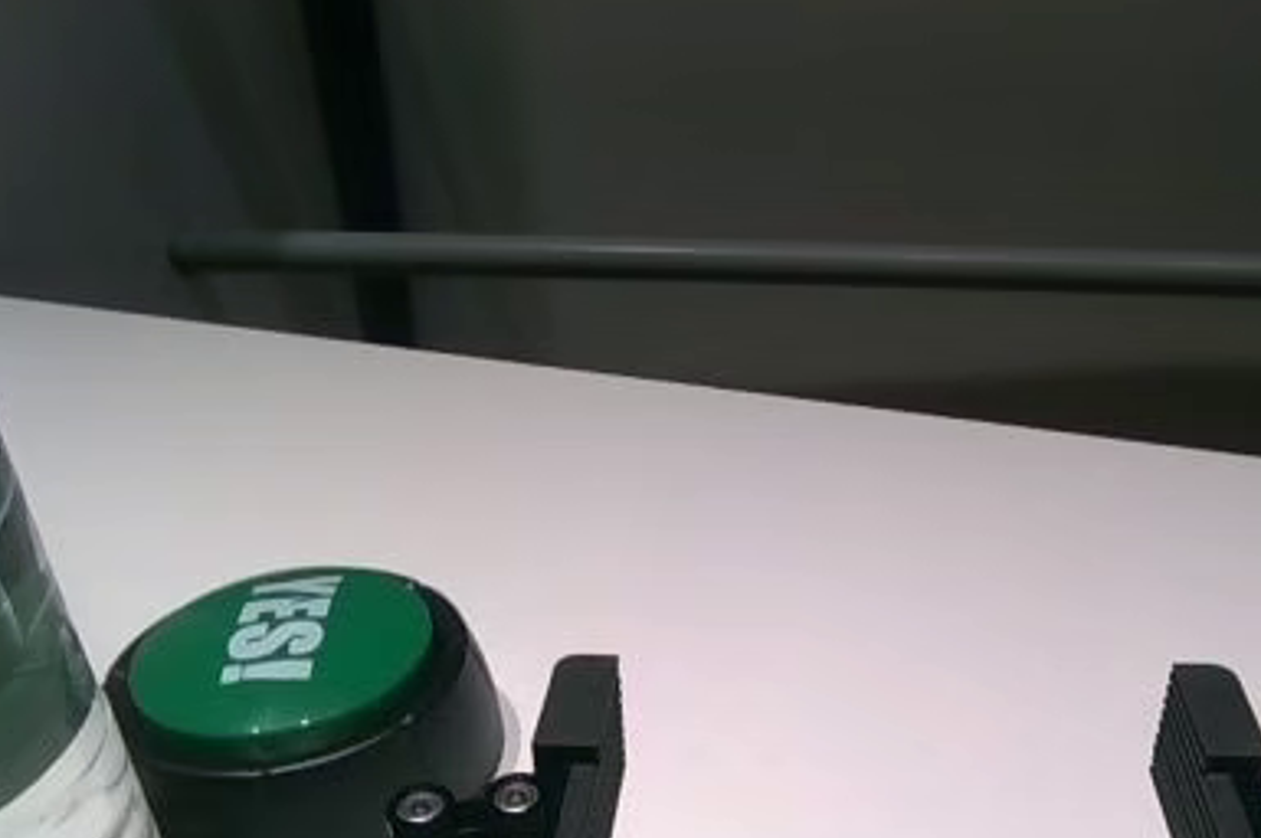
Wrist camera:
- I'm about to grab the green-topped button at pixel 280,669. How wide is it? Tell me briefly.
- Looks like 0.058 m.
- What distance is the green-topped button at pixel 280,669 from the camera at? Tell me briefly.
- Approximately 0.252 m.
